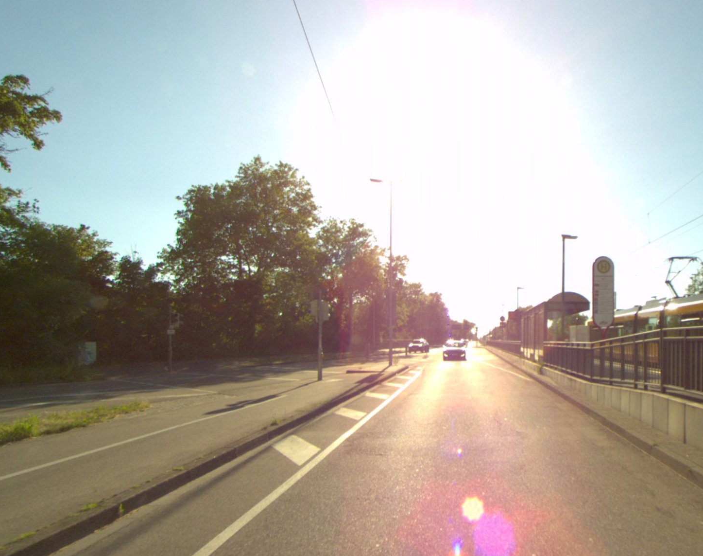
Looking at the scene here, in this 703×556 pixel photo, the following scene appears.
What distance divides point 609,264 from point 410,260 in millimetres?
54437

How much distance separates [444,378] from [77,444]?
1287 cm

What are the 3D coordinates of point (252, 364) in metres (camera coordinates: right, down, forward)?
(-5.94, 5.61, 29.80)

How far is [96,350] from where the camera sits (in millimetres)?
28599

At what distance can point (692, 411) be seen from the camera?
15.5ft

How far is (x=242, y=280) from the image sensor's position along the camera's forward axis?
39.5 metres

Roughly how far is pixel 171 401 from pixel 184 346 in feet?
68.1

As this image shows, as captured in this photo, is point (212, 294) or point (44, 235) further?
point (212, 294)

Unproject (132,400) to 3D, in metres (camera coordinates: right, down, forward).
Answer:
(-6.14, 3.67, 14.27)

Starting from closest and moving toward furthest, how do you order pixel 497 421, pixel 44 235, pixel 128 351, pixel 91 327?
1. pixel 497 421
2. pixel 44 235
3. pixel 91 327
4. pixel 128 351

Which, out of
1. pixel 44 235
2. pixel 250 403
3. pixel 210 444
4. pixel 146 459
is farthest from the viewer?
pixel 44 235

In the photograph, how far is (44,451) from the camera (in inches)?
293

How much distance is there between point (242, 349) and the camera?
40.7 metres

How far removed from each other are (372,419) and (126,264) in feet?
92.2

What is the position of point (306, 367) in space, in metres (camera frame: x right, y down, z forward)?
(-2.54, 5.53, 28.06)

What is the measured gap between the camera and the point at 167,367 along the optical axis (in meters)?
27.7

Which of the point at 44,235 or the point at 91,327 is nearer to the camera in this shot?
the point at 44,235

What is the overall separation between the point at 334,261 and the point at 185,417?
37.1m

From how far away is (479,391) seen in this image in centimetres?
1302

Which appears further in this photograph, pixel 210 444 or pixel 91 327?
pixel 91 327

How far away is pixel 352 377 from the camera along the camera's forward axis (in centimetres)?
1946

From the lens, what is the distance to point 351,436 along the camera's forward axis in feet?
25.2

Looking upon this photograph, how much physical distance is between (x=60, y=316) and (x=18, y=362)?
15.4 ft
